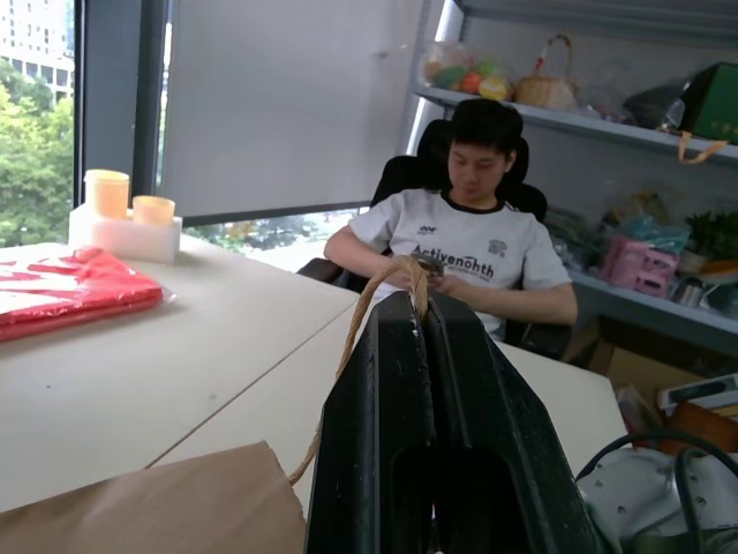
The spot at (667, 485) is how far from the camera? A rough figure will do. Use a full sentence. As far as I can tell, the spot at (667, 485) is 10 inches from the camera.
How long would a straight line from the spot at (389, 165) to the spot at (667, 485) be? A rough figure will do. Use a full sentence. distance from the spot at (389, 165) to the spot at (667, 485) is roughly 43 inches
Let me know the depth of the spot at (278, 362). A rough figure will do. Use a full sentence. The image puts the spot at (278, 362) at a depth of 20 inches.
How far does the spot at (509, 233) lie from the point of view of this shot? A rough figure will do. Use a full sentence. The spot at (509, 233) lies at roughly 44 inches from the camera.
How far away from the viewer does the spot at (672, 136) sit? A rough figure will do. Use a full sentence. The spot at (672, 136) lies at roughly 48 inches from the camera.
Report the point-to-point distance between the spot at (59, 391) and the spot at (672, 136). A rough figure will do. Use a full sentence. Taking depth into account, the spot at (59, 391) and the spot at (672, 136) are 57 inches apart.
